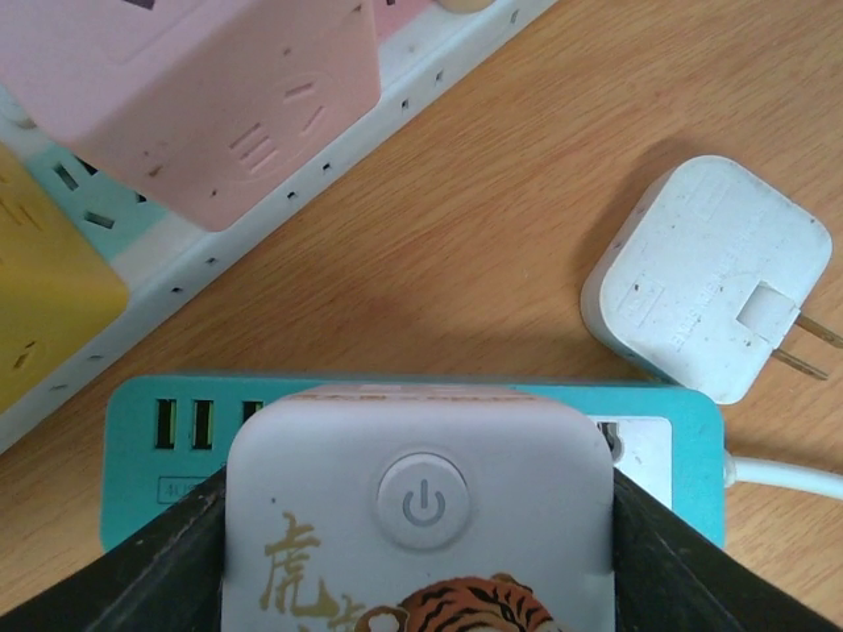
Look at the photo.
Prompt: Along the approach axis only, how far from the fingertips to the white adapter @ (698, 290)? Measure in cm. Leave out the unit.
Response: 5.7

